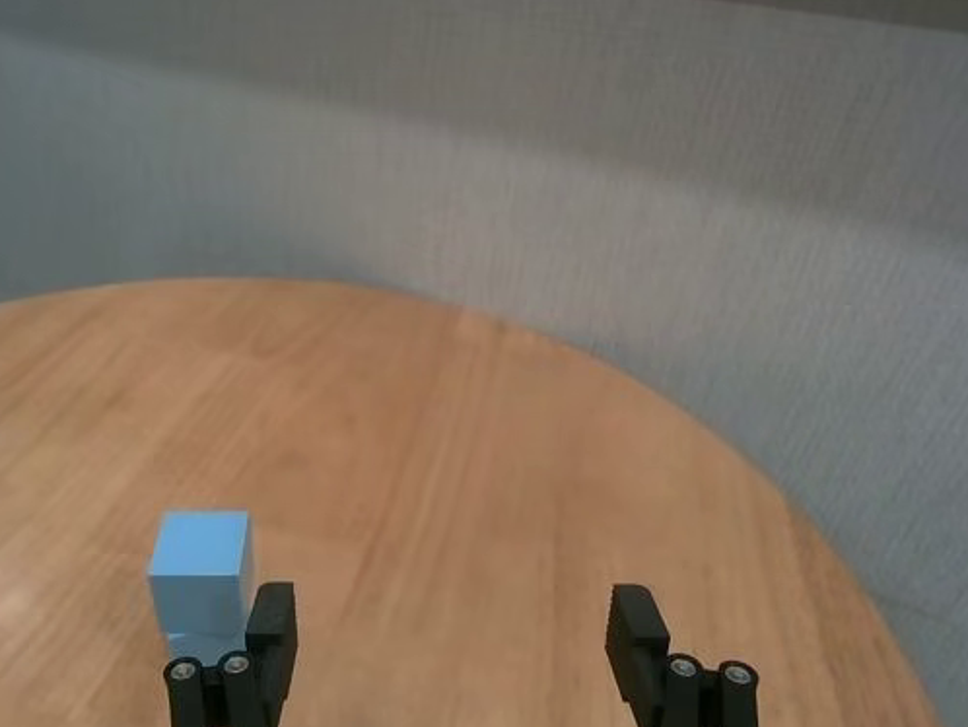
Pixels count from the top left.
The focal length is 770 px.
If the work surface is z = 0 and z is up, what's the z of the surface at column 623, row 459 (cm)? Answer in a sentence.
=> Its height is 0.0 cm.
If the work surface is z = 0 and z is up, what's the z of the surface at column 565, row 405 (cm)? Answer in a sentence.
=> Its height is 0.0 cm.
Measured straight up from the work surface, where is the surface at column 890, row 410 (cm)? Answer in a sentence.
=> It's 1.5 cm up.
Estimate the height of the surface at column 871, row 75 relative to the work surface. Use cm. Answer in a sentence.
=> Its height is 18.5 cm.
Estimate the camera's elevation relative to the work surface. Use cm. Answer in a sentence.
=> The camera is at 25.5 cm.
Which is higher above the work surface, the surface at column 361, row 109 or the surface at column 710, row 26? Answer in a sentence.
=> The surface at column 710, row 26 is higher.
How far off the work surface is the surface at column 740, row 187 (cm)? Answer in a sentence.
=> Its height is 12.0 cm.
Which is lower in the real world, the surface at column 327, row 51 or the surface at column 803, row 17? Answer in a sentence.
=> It's the surface at column 327, row 51.
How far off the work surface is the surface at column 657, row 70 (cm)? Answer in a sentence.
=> It's 17.1 cm up.
